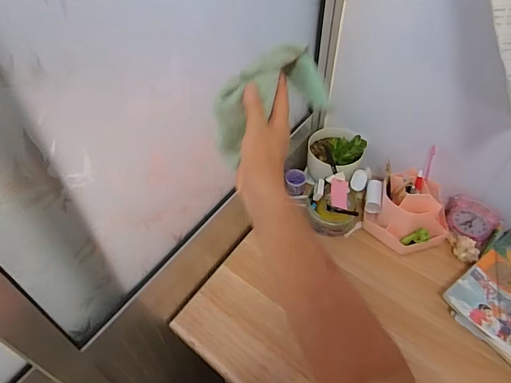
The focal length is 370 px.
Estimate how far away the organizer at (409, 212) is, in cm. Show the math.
Opposite edges: (361, 225), (446, 226)
Physical size ≈ 19.0 cm
Apparent size = √((446 - 361)² + (226 - 225)²) = 85 px
Depth = focal length · physical size / apparent size = 370 · 19.0 / 85 = 82.7 cm
